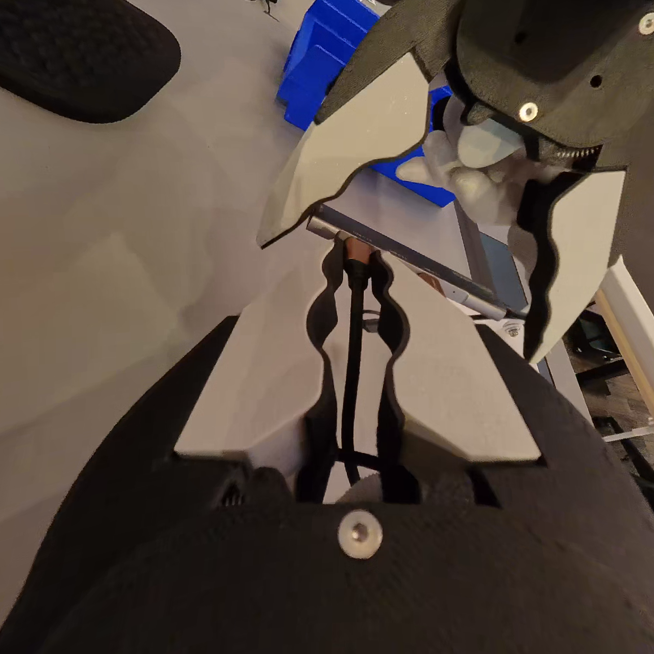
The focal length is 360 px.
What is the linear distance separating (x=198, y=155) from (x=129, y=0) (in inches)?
8.90

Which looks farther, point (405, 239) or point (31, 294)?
point (405, 239)

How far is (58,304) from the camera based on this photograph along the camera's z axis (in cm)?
24.5

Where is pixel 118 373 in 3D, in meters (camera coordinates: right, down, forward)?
(-0.129, 0.026, 0.246)

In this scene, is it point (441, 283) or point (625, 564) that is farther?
point (441, 283)

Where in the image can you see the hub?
(398, 256)

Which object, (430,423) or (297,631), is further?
(430,423)

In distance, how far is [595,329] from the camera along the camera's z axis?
205.5cm

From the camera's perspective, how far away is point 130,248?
280mm

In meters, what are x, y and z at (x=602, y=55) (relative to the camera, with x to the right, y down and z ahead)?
(0.091, -0.090, 0.101)

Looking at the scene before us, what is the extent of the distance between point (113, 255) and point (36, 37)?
0.668 ft

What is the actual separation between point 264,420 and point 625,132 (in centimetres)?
15.5

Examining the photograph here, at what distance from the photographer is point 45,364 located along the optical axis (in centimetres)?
23.1

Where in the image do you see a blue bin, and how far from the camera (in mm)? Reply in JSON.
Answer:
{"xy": [324, 65], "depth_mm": 358}

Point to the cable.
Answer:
(355,321)

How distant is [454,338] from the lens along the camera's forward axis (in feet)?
0.285

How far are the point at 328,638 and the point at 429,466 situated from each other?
0.111 feet

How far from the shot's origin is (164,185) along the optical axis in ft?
1.032

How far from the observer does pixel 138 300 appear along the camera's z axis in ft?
0.880

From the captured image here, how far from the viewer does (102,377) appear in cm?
24.1
